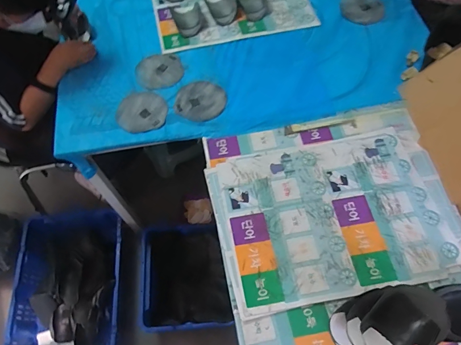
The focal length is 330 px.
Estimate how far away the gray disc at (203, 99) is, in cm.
96.5
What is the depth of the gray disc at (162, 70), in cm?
102.6
